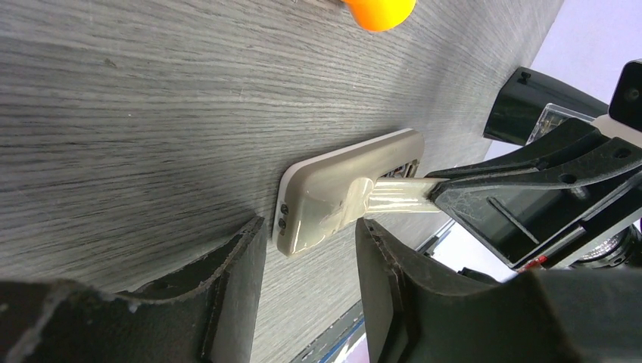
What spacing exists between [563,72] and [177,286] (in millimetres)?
800

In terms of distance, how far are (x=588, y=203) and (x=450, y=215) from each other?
0.083m

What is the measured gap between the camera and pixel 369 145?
18.2 cm

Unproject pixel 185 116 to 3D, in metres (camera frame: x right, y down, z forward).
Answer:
(-0.040, -0.020, 0.096)

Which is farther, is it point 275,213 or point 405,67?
point 405,67

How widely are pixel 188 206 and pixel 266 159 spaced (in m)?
0.037

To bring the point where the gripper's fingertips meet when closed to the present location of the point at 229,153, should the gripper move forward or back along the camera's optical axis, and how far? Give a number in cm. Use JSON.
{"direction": "back", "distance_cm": 3.2}

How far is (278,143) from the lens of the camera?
0.447 ft

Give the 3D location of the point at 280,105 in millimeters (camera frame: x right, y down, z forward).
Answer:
(-16, -30, 126)

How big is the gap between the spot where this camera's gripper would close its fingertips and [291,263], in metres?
0.058

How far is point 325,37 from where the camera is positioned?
0.424 ft

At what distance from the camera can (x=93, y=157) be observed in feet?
0.267

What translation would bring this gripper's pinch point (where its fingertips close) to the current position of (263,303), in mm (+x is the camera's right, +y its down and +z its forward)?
(-31, 53, 41)

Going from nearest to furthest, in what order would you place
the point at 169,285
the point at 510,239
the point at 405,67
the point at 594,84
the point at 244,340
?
the point at 169,285, the point at 244,340, the point at 405,67, the point at 510,239, the point at 594,84

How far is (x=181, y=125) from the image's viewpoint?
0.097 m

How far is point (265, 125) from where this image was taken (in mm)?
125

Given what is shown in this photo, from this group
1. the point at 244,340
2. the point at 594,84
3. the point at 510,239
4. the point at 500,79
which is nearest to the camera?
the point at 244,340

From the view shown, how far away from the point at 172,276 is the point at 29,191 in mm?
37

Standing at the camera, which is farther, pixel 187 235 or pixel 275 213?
pixel 275 213

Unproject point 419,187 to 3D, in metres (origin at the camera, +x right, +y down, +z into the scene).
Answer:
(0.060, 0.004, 0.198)

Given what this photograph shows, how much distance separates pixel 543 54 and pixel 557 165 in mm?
583

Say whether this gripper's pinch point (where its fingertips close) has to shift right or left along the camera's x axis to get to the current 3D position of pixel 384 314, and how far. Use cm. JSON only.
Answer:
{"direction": "right", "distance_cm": 2.0}

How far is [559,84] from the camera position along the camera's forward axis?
500mm

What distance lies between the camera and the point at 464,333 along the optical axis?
5.0 centimetres

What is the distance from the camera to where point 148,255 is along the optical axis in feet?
0.357

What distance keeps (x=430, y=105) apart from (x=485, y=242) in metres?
0.116
